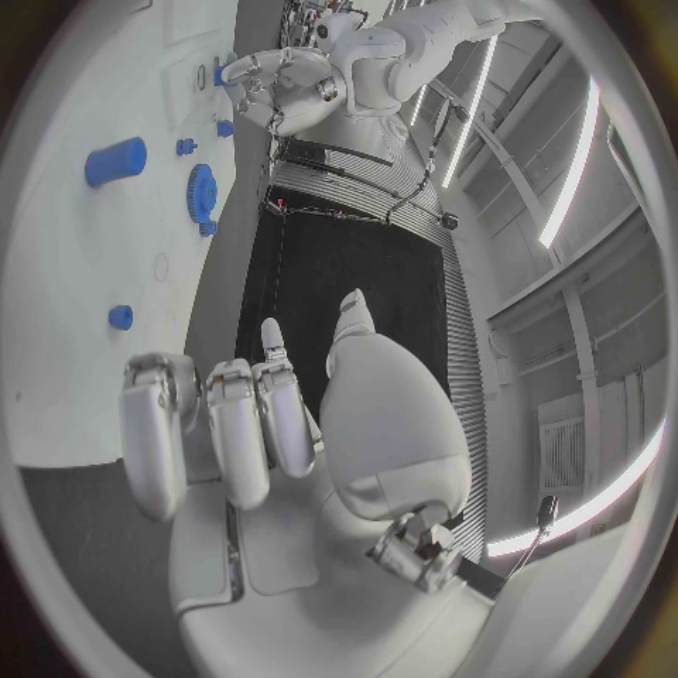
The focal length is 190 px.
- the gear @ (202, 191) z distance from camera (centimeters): 16.9
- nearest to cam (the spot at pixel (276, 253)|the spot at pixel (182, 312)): spot at pixel (182, 312)
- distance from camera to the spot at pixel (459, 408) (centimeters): 104.7
